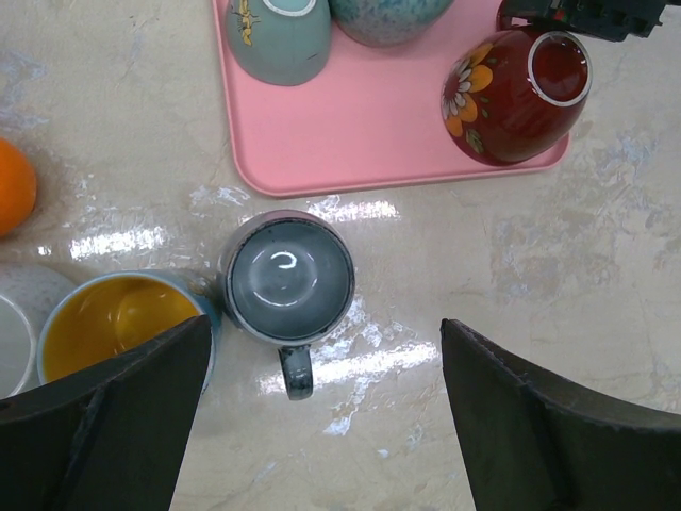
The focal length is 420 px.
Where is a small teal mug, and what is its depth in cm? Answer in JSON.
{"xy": [278, 37], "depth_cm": 29.0}
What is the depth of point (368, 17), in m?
0.30
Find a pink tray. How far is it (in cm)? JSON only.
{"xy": [363, 127], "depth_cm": 35.3}
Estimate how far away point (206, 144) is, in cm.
32.7
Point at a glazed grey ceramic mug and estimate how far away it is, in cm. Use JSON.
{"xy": [284, 265], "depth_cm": 33.6}
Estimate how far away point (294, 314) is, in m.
0.32
